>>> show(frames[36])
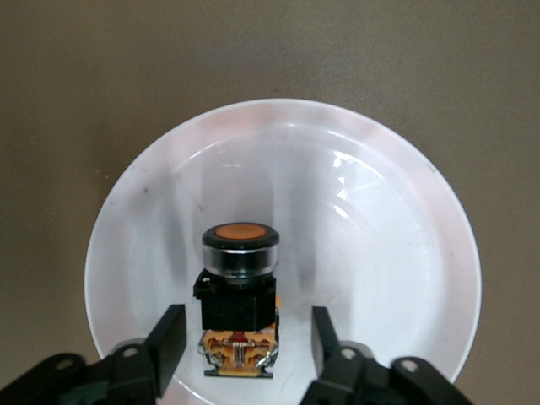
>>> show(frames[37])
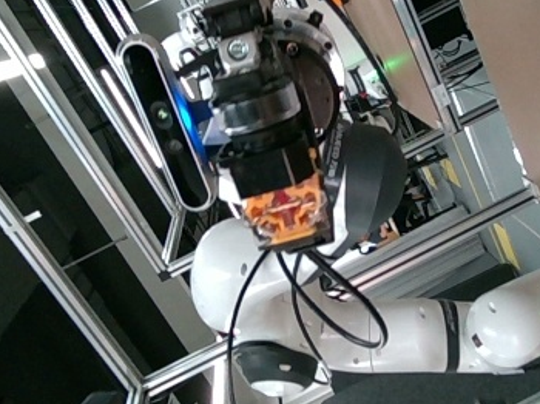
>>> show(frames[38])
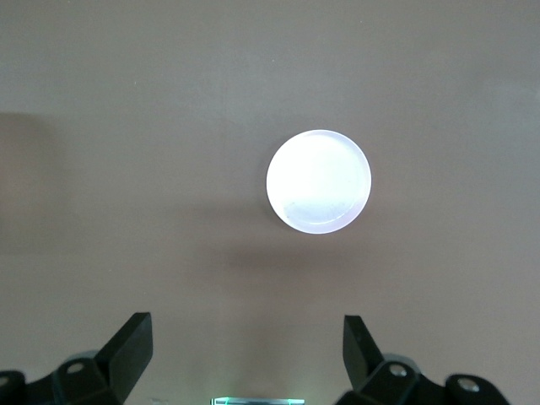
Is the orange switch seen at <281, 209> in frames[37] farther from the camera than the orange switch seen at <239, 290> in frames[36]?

yes

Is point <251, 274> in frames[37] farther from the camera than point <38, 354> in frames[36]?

yes

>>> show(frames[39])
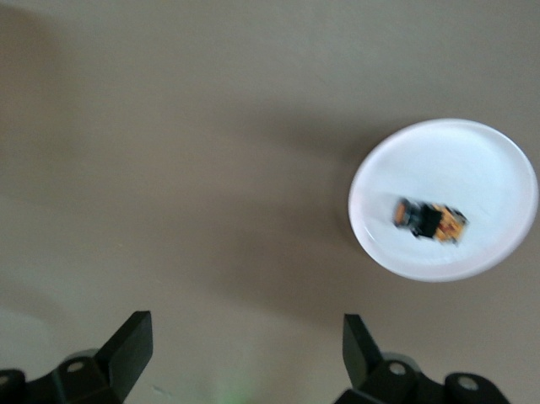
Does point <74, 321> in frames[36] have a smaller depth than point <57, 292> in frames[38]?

yes

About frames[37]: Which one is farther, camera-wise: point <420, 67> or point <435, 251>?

point <420, 67>

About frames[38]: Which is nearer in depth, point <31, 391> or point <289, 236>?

point <31, 391>

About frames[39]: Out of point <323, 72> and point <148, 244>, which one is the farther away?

point <148, 244>

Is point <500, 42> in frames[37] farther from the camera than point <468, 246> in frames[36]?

yes

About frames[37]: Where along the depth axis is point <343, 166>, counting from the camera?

0.442 meters

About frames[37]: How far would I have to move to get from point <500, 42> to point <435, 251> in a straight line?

0.569 meters

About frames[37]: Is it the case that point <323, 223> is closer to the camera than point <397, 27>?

yes

